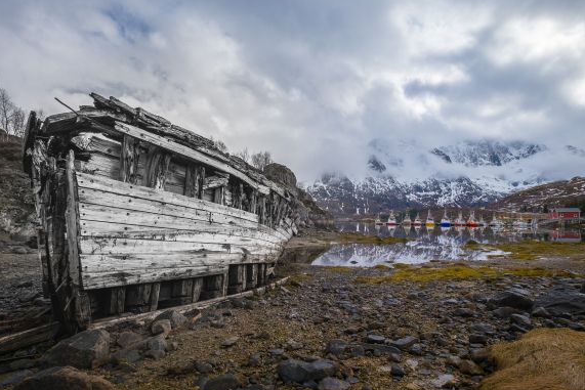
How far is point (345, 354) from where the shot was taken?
6377mm

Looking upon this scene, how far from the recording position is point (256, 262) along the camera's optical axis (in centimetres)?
1354

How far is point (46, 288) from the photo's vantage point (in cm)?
901

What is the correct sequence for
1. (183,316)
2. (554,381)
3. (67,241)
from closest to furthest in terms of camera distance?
(554,381), (67,241), (183,316)

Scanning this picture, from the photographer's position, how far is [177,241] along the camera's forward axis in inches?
360

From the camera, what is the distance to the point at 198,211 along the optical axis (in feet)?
32.2

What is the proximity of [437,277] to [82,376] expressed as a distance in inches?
671

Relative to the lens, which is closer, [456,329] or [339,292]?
[456,329]

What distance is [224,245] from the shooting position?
1097 centimetres

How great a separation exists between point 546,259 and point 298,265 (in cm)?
2084

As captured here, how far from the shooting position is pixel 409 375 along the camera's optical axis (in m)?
5.52

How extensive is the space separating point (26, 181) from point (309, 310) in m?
42.7

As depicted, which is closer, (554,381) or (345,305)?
(554,381)

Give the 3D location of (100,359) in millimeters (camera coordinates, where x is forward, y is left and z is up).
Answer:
(5988, 3438, -2959)

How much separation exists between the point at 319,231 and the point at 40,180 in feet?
206

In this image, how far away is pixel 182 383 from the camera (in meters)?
5.35

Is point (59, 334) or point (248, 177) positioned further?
point (248, 177)

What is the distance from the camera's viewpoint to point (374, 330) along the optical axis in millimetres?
7799

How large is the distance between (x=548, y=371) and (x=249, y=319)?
257 inches

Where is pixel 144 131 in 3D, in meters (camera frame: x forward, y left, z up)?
(8.82, 3.90, 1.67)

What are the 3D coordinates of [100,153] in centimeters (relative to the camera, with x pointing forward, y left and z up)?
(839, 482, 105)

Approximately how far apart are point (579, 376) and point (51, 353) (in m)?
8.30

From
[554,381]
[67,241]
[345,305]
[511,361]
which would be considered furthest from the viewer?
[345,305]
